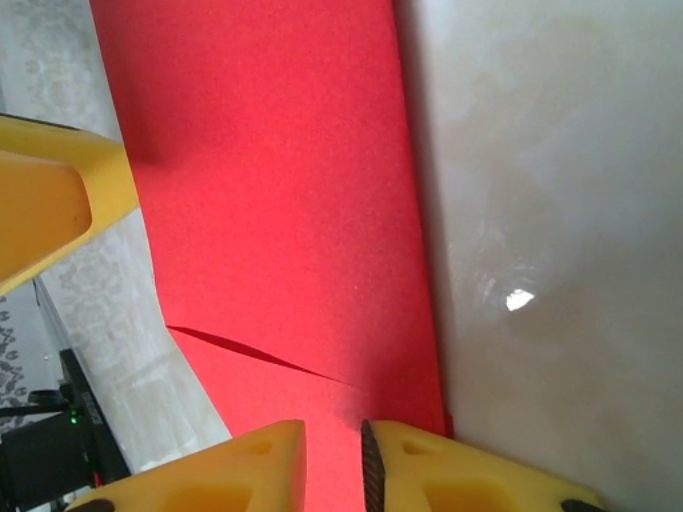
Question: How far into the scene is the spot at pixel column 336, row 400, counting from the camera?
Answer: The camera is 108 mm from the spot at pixel column 336, row 400.

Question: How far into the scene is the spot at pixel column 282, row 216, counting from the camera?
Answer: The camera is 107 mm from the spot at pixel column 282, row 216.

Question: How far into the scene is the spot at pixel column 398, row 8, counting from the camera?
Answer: The camera is 75 mm from the spot at pixel column 398, row 8.

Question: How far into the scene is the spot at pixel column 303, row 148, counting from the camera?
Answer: The camera is 96 mm from the spot at pixel column 303, row 148.

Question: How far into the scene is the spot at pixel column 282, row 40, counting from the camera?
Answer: The camera is 93 mm from the spot at pixel column 282, row 40.

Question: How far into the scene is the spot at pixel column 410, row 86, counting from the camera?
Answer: The camera is 77 mm from the spot at pixel column 410, row 86.

